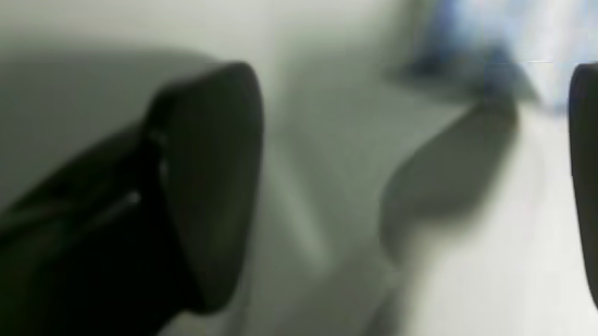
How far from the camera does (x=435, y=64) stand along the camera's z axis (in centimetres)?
12.3

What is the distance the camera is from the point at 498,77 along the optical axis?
0.12m

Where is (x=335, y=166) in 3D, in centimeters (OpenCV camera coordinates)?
(0.8, 0.0, 12.4)

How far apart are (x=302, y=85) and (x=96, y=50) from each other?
0.131ft

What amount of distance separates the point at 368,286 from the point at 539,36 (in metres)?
0.07

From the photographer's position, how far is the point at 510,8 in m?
0.12

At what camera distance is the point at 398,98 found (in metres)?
0.12

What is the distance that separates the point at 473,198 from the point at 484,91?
23mm

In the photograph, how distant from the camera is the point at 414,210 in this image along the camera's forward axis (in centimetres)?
12.4

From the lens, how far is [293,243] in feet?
0.41

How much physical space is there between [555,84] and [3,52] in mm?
111

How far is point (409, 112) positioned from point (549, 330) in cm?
5.6

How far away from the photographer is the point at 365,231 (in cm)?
12.4

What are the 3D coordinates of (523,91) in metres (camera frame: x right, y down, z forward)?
(0.049, -0.017, 0.123)

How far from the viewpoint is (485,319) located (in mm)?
123

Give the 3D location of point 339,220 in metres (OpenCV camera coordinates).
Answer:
(0.009, 0.011, 0.124)

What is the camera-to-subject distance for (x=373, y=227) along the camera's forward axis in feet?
0.41

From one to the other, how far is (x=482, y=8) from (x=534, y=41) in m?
0.01
